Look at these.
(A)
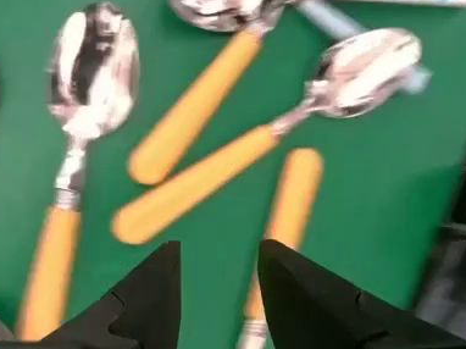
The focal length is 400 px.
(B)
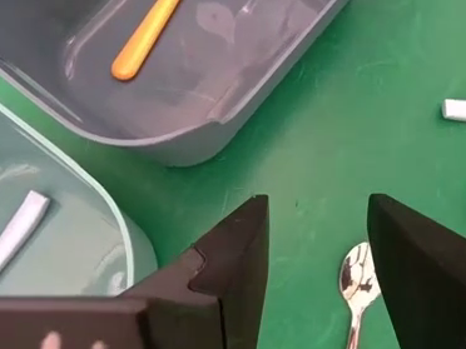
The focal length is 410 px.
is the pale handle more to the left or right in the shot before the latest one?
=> left
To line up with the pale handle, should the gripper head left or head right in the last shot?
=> right
